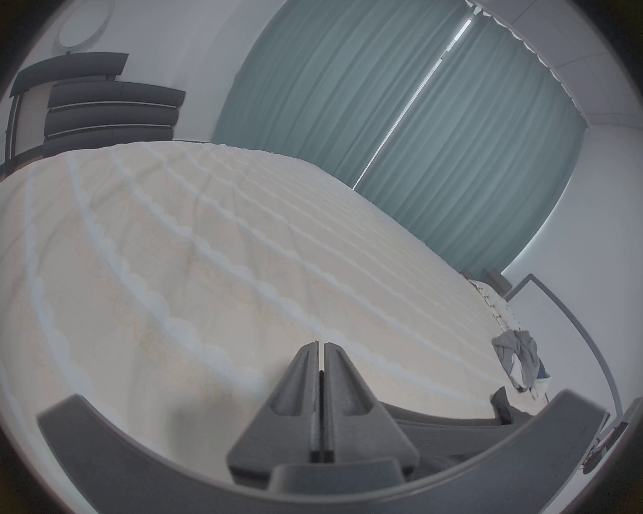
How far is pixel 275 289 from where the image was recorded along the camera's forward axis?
6.85 inches

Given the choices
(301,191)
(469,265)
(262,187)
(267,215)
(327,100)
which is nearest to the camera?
(267,215)

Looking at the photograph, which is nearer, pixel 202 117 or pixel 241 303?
pixel 241 303

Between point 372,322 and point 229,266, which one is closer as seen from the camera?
point 229,266

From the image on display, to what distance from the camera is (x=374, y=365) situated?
0.541ft

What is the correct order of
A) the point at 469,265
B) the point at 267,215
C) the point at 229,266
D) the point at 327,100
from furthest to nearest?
the point at 469,265
the point at 327,100
the point at 267,215
the point at 229,266

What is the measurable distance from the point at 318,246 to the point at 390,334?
171mm

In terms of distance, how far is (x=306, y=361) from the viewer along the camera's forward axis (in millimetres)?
76

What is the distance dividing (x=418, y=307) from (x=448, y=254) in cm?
155.4

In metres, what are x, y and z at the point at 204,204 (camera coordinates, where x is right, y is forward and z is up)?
(-0.164, 0.213, 0.074)

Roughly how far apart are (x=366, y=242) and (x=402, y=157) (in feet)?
4.25

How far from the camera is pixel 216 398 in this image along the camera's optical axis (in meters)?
0.08

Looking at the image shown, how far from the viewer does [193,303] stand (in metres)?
0.12

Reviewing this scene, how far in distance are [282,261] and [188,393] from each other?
164 mm

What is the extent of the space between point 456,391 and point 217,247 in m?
0.39

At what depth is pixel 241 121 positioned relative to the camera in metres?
1.55

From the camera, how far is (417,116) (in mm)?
1085

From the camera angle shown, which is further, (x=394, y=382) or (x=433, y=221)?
(x=433, y=221)

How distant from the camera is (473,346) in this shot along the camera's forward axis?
1.080 ft

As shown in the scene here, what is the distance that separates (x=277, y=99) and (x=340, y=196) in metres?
1.53

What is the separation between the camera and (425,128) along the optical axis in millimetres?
1108

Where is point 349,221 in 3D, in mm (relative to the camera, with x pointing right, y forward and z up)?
(79, 490, 100)

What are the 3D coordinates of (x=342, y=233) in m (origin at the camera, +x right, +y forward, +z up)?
(0.046, 0.388, 0.052)
